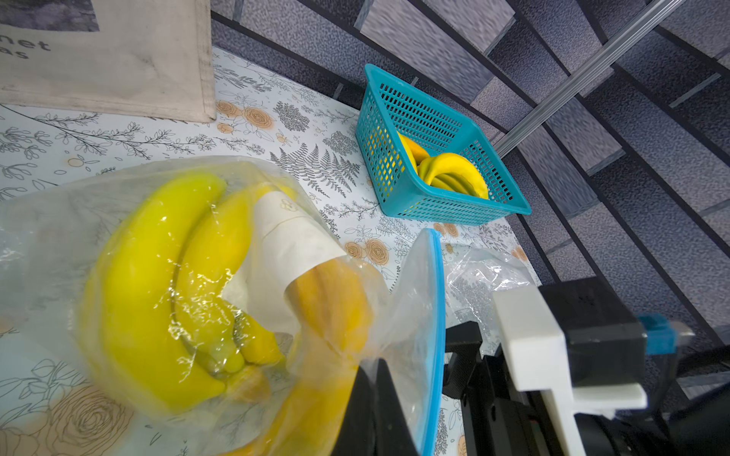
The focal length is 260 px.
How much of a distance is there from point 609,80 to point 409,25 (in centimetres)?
52.7

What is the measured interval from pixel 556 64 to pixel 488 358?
75.5 cm

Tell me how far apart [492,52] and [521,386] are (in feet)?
2.190

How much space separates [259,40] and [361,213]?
13.32 inches

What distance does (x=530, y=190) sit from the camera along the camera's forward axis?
0.744m

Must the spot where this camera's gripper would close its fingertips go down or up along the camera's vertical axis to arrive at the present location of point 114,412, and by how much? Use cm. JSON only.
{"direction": "down", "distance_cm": 6.1}

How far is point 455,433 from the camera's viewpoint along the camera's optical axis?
289 mm

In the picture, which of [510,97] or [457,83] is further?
[510,97]

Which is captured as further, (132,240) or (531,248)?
(531,248)

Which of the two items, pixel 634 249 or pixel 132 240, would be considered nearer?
pixel 132 240

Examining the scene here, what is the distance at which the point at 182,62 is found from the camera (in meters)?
0.268

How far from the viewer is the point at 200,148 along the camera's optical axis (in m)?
0.295

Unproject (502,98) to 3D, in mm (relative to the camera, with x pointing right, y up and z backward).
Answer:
(355, 318, -683)

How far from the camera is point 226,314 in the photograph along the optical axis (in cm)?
16.6

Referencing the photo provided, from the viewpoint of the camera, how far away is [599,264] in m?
0.602

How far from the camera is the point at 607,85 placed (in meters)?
0.625

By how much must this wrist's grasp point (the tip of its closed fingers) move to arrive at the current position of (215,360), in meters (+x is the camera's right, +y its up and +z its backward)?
(-0.097, -0.029, -0.066)

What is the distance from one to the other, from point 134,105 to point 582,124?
895 millimetres

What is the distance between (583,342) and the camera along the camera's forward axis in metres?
0.096

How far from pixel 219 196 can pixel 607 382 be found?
9.23 inches

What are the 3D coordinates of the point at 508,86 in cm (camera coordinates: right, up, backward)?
(35.8, 33.6, -65.8)

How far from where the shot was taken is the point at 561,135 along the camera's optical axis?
27.35 inches

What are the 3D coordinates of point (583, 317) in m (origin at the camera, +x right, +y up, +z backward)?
(0.085, -0.034, -0.102)

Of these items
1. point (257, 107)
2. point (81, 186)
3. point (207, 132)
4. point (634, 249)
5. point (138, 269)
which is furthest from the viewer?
point (634, 249)

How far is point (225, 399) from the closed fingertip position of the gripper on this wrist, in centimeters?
13.1

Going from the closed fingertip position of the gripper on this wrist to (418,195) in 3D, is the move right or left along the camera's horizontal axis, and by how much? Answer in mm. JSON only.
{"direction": "right", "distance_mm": 69}

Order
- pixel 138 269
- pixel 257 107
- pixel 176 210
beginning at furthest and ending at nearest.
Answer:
pixel 257 107, pixel 176 210, pixel 138 269
